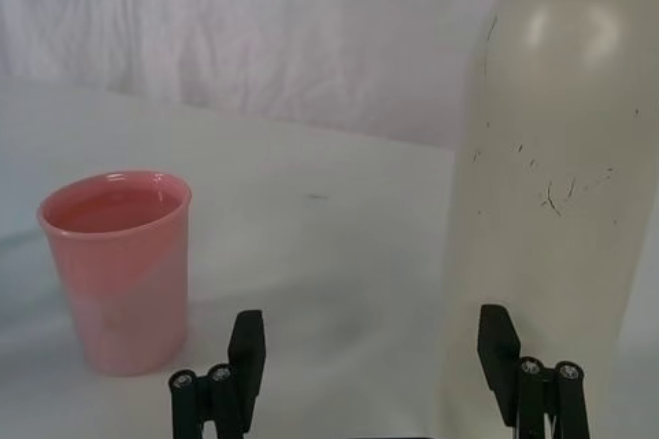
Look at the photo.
What's the minimum gripper opening that fits around the cup lid?
Options: 5.8 cm | 2.8 cm | 12.0 cm

5.8 cm

how big is the cup lid lengthwise
Options: 9.9 cm | 5.9 cm | 16.8 cm

9.9 cm

please estimate depth for the thermos
Options: 7.8 cm | 4.0 cm | 15.2 cm

15.2 cm

Between the thermos at (569, 148) and the cup lid at (121, 266), how far is it?
Options: 33.5 cm | 19.0 cm

19.0 cm

camera to the cup lid distance pls
Options: 92.2 cm | 46.6 cm | 23.6 cm

23.6 cm

